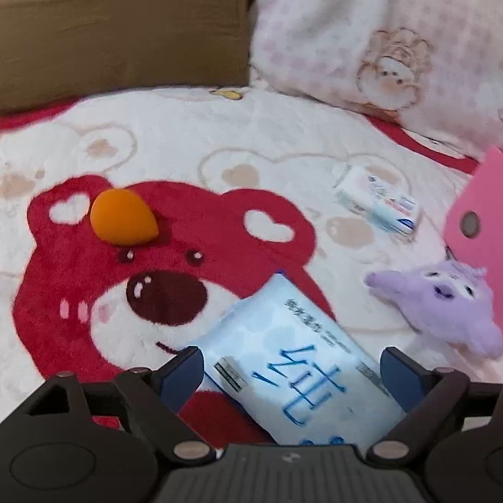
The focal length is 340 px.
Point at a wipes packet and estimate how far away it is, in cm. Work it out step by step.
Location: (276, 354)
Edge pixels: (256, 422), (345, 333)
Span in the image = √((345 − 256)² + (422 − 333)²) = 126 px
True span ≈ 6.9 cm
Distance from the camera = focal length × true span / span in the image = 340 × 6.9 / 126 = 18.6 cm
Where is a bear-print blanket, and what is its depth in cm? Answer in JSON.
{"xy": [26, 296], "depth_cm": 17.7}
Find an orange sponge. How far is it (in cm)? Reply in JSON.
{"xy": [122, 218], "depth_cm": 20.4}
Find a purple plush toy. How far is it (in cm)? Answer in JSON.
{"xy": [445, 298], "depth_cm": 21.2}
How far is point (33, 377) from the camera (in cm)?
15.2
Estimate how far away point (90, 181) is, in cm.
24.8
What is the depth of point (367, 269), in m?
0.27
